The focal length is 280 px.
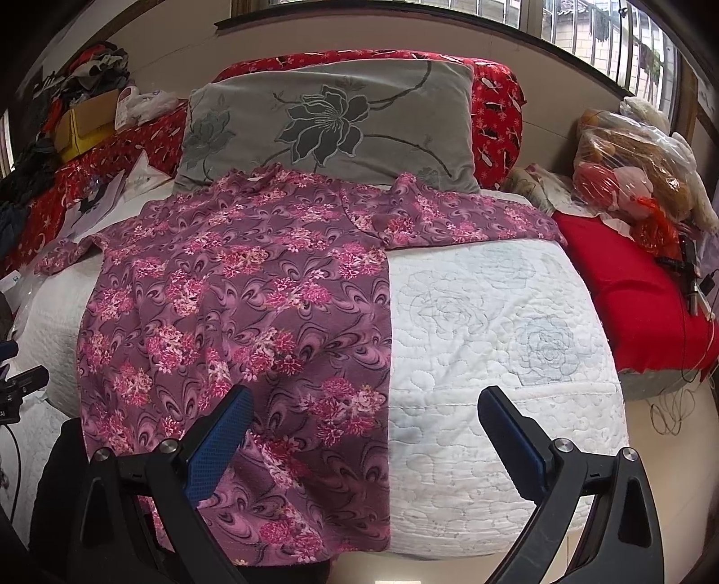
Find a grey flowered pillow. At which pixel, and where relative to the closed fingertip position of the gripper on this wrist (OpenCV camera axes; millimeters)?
[333,126], offset (-58, -368, 297)

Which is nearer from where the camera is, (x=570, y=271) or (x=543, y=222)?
(x=570, y=271)

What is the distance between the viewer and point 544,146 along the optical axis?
2.291ft

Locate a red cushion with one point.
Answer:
(629, 288)

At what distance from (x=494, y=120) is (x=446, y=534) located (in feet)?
2.386

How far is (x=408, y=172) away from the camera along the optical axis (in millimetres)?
463

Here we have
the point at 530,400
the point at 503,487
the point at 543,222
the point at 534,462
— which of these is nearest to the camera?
the point at 534,462

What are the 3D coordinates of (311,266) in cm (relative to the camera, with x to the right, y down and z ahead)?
(-6.0, -4.7, 30.9)

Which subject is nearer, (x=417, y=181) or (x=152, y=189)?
(x=417, y=181)

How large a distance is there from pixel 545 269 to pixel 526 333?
0.145 metres

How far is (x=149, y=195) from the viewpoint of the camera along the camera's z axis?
0.505 m

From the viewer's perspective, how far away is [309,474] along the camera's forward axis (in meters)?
0.198

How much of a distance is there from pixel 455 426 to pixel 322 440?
11.0 cm

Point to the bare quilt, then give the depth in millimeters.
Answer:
(494, 337), 262 millimeters

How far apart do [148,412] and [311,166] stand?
463 mm

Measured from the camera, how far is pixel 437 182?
47.5cm

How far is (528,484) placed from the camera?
0.198 ft

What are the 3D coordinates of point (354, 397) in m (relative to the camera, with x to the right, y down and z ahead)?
(-0.008, 0.073, 0.215)

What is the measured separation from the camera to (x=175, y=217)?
36.3cm

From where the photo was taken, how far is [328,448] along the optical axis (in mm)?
198
